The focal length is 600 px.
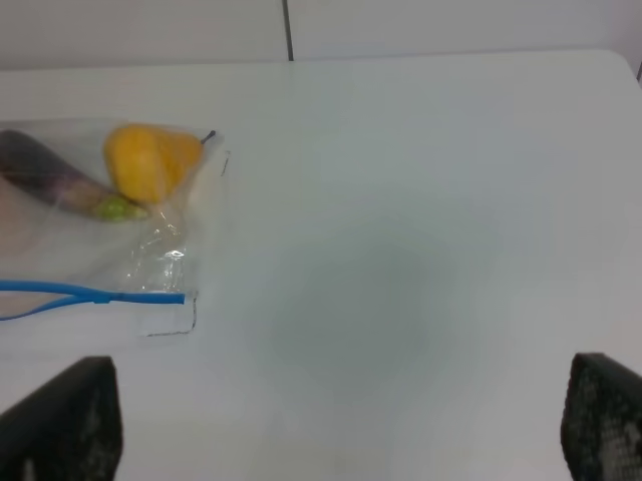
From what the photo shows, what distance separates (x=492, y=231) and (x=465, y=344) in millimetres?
114

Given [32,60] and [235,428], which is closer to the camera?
[235,428]

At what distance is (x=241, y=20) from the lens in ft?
2.259

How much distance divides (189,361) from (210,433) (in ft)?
0.198

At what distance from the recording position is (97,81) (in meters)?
0.715

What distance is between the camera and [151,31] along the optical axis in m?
0.707

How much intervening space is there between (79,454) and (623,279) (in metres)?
0.448

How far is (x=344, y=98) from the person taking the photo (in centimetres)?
64.9

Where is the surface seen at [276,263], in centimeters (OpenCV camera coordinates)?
(-3.5, 1.5, 49.9)

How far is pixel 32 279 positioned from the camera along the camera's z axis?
1.677 feet

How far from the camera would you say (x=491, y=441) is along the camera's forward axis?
0.384 m

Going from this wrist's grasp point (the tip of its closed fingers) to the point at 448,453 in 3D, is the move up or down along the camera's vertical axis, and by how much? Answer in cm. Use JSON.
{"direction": "down", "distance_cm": 10.0}

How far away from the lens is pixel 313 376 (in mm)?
426

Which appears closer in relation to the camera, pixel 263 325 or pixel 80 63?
pixel 263 325

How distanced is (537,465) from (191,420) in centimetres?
22.4

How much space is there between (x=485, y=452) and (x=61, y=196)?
0.417m

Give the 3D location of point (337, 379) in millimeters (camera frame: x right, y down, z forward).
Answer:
(13, 94, 422)

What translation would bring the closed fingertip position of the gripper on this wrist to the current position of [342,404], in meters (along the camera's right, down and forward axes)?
(0.011, 0.078, 0.290)

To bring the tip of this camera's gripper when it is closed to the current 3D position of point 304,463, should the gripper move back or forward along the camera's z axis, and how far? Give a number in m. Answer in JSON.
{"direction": "forward", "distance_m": 0.266}

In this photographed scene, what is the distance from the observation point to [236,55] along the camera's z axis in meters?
0.723

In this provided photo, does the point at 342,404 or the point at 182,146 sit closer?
the point at 342,404

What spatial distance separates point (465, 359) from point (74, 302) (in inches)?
11.03

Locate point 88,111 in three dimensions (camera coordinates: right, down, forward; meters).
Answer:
(-0.254, -0.147, 0.673)

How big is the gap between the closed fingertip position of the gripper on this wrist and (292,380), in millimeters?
313

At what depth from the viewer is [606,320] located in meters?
0.437
